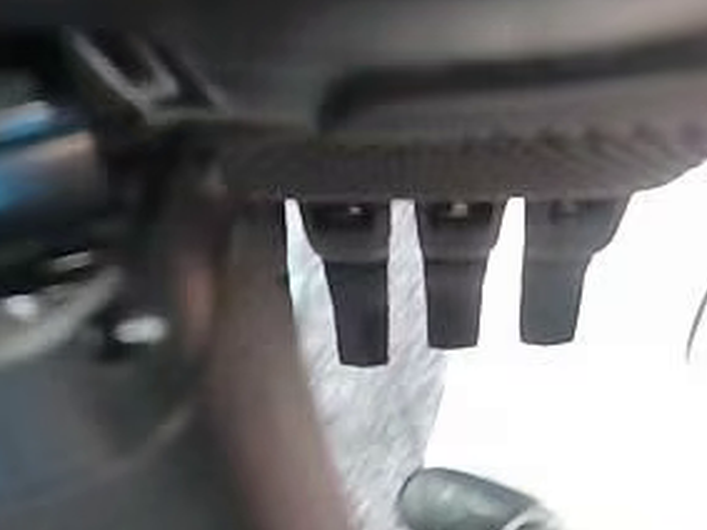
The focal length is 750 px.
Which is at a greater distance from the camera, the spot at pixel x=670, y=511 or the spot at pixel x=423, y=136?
It would be the spot at pixel x=670, y=511.

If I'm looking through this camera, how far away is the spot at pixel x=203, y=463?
It's roughly 2.6 inches from the lens.

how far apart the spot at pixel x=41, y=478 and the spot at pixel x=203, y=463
They're about 0.5 inches apart.

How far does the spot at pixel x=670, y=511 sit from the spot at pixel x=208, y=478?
Around 22.4 inches, point to point.

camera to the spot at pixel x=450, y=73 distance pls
2.2 inches from the camera.

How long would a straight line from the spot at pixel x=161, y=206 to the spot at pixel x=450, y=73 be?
Straight line: 1.0 inches.

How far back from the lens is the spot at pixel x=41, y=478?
It's 2.4 inches away.

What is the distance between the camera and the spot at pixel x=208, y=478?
The spot at pixel x=208, y=478 sits about 2.7 inches away.

